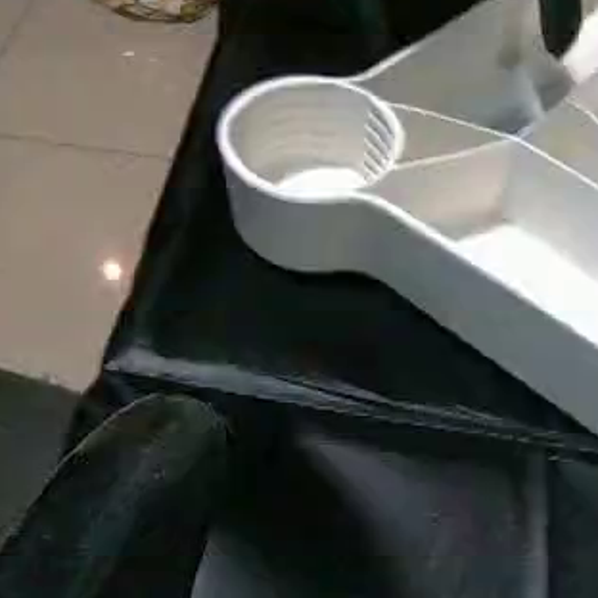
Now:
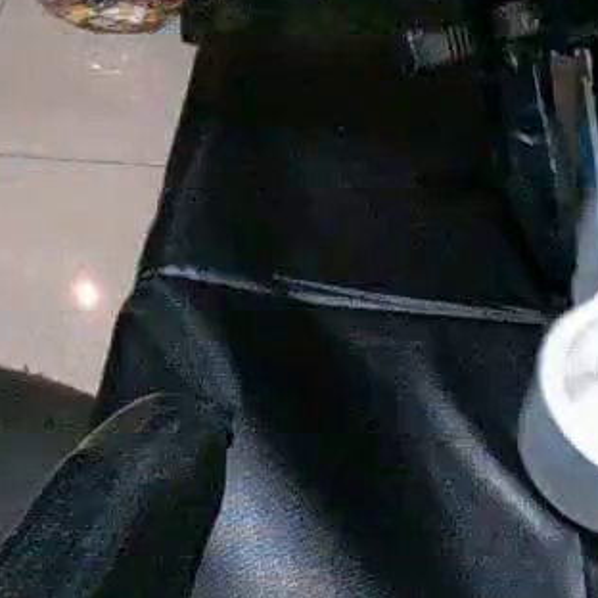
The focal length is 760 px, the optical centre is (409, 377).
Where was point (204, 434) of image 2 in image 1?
on the gripper
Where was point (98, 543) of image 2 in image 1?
on the gripper
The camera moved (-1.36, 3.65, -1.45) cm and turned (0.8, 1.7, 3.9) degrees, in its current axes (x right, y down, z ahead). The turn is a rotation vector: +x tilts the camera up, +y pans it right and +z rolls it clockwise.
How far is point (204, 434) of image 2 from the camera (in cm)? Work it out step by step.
Match in image 1: it moves with the camera, so can't triangulate
Estimated depth ≈ 9.2 cm
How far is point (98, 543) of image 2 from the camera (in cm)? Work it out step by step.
Match in image 1: it moves with the camera, so can't triangulate
Estimated depth ≈ 7.0 cm
